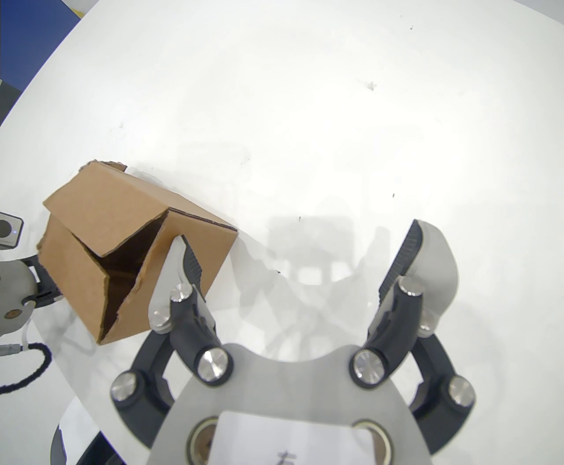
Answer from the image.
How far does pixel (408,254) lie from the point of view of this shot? About 8.6 centimeters.
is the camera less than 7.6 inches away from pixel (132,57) no
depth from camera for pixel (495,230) Pixel (495,230) sits about 15.1 centimeters away.
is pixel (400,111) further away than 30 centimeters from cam no
